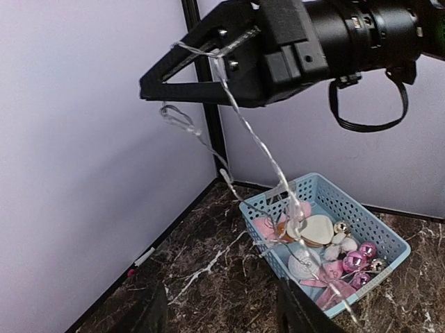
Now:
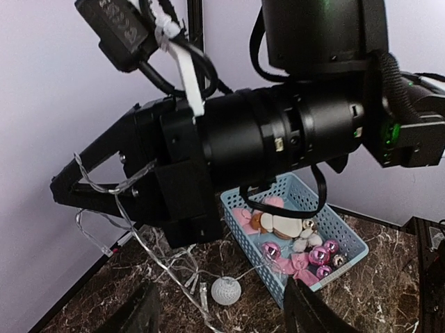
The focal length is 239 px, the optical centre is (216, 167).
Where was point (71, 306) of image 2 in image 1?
[84, 329]
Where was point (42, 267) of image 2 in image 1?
[52, 289]
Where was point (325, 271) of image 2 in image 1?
[362, 279]
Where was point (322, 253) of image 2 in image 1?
[357, 259]
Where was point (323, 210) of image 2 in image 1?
[355, 210]
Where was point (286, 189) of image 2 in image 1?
[312, 192]
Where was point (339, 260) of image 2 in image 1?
[378, 265]
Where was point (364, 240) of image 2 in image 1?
[405, 239]
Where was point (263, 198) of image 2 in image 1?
[287, 203]
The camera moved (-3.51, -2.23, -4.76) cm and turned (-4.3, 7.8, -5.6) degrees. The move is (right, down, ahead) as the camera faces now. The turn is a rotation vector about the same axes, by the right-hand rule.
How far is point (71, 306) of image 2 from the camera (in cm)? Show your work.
In image 1: (84, 329)
Lens distortion: too large to triangulate
Estimated depth ~ 37.9 cm
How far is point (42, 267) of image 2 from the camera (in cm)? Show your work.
In image 1: (52, 289)
Lens distortion: too large to triangulate
Estimated depth ~ 36.0 cm
